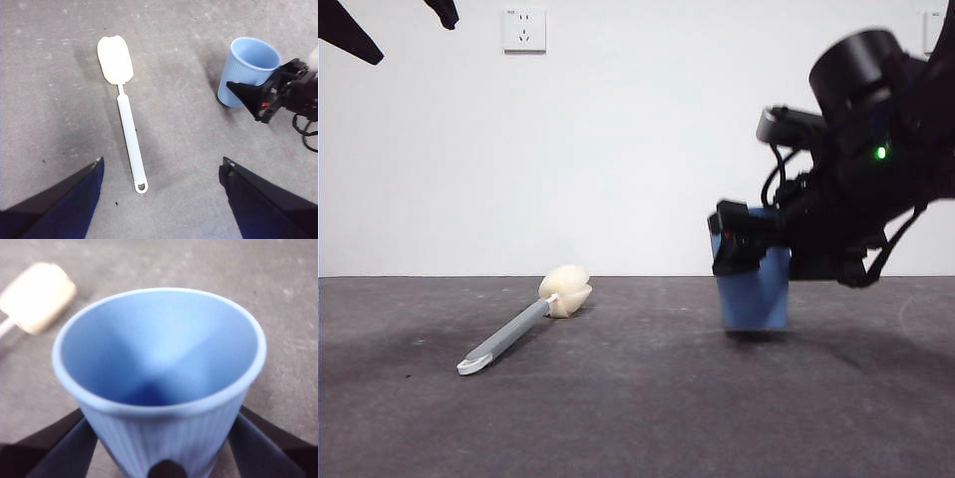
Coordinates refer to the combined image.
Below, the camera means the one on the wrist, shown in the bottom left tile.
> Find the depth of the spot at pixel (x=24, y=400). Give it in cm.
20.8 centimeters.
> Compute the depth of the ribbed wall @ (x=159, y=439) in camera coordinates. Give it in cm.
6.6 centimeters.
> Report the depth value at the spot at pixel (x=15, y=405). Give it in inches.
8.0 inches.
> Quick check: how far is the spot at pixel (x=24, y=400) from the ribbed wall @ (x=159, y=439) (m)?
0.187 meters.
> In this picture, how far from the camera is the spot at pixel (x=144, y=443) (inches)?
2.7 inches.
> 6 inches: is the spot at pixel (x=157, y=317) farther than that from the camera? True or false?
False.
